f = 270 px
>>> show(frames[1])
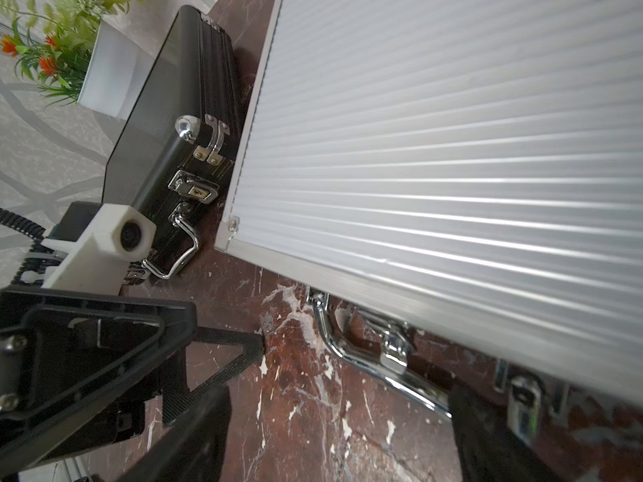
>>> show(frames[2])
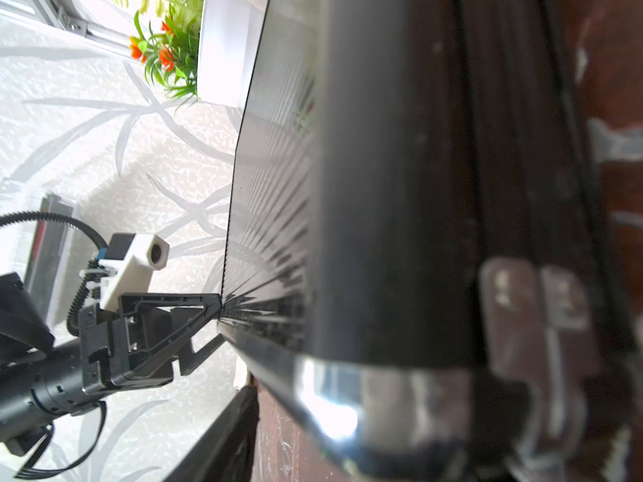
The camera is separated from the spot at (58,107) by 55.5 centimeters.
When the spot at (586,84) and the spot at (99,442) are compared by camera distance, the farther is the spot at (99,442).
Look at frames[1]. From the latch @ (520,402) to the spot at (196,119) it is 27.6 centimeters.
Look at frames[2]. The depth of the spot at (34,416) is 23.9 centimeters.
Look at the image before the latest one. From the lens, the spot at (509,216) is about 7.2 centimeters away.
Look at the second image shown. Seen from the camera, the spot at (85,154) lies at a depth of 56.7 centimeters.
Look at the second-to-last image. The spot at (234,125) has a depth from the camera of 27.2 centimeters.
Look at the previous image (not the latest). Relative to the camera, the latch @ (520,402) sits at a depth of 9.9 centimeters.
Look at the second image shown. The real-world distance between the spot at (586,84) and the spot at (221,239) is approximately 65.8 centimeters.
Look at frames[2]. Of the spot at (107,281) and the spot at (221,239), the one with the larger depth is the spot at (221,239).
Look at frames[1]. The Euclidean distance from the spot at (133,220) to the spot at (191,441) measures 17.5 centimeters.
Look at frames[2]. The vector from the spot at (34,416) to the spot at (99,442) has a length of 42.7 centimeters.
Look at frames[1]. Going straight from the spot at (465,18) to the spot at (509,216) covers 6.7 centimeters.
